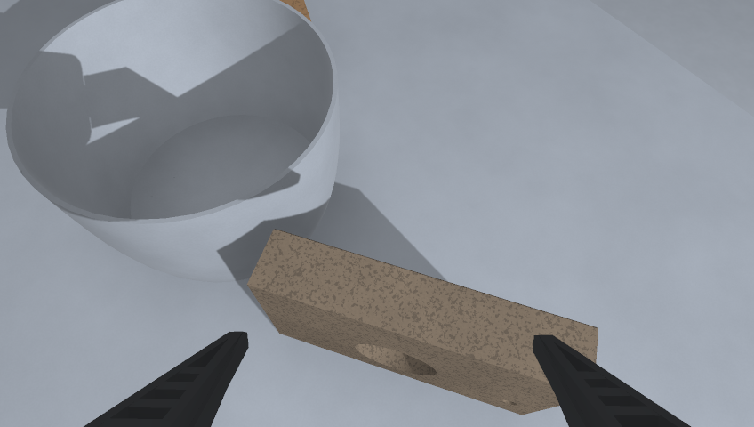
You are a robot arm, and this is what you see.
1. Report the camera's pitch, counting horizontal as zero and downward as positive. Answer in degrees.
61
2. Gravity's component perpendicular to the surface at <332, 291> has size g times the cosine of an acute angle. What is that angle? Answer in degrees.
0
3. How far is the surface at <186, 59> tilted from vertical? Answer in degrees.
5
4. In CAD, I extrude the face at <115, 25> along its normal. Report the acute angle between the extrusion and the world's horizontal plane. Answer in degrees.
0
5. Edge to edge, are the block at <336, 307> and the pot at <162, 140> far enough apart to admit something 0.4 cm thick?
yep
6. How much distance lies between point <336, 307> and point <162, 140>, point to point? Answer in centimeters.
19.0
